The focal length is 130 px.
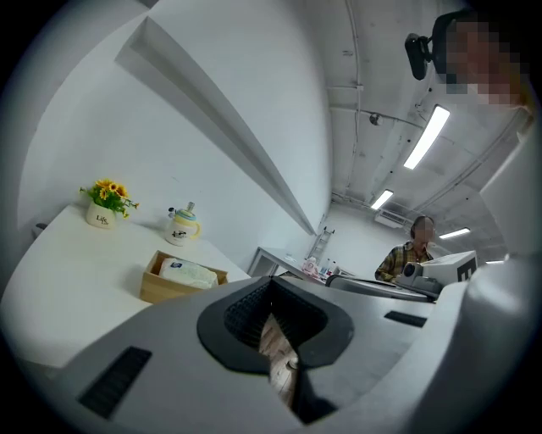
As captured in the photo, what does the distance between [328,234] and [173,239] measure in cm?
446.9

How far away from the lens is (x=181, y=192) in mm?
596

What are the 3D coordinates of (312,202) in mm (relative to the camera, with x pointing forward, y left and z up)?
(2225, -768, 251)

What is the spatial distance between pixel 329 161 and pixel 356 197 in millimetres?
2238

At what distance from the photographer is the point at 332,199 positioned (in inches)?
171.49

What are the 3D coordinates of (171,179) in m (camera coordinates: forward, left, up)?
(0.526, 0.486, 0.182)

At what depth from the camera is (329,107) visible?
144.6cm

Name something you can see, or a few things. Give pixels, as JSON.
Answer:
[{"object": "seated person", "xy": [406, 257]}]

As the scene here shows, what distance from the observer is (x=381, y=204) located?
262.6 cm

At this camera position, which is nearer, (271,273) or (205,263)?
(205,263)

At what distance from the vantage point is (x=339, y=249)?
3.887 metres

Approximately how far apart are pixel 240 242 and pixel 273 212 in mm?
543

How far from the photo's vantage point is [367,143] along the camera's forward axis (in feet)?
6.127

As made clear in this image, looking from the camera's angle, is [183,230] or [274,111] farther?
[274,111]

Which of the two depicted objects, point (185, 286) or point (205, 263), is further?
point (205, 263)

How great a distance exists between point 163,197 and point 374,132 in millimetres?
2860

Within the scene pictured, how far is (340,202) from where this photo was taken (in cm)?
424.9

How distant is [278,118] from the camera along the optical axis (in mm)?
753
